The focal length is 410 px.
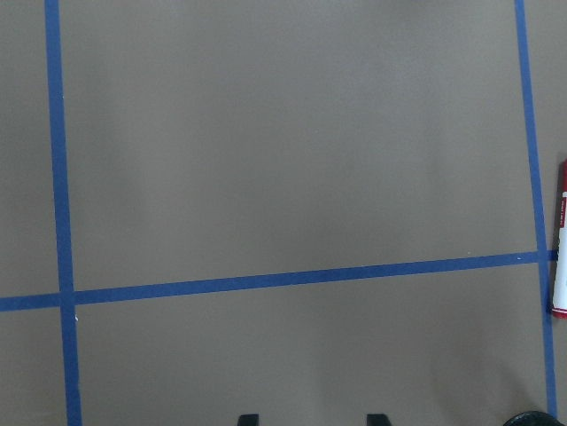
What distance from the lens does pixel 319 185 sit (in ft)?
1.12

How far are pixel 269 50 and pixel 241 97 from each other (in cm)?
4.6

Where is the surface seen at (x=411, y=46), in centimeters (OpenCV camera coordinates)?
(11.1, -14.6, 35.7)

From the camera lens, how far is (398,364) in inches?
13.66

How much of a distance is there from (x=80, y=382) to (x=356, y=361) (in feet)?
0.71

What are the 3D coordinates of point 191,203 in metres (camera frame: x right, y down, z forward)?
(-0.072, -0.009, 0.322)

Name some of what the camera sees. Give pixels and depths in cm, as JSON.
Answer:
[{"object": "red-capped pen", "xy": [563, 240], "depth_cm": 36.6}]

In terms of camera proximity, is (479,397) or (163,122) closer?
(163,122)

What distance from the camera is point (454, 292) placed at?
0.36 metres

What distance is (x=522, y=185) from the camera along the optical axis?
372 millimetres

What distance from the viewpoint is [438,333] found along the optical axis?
35.4 centimetres

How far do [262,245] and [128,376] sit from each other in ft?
0.47

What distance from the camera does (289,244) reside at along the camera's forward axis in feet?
1.10

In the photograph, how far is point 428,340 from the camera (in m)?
0.35

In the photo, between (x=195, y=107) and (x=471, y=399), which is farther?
(x=471, y=399)

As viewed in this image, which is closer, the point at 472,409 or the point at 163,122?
the point at 163,122

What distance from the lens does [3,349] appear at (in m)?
0.30

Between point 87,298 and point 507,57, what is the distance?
41.2 centimetres
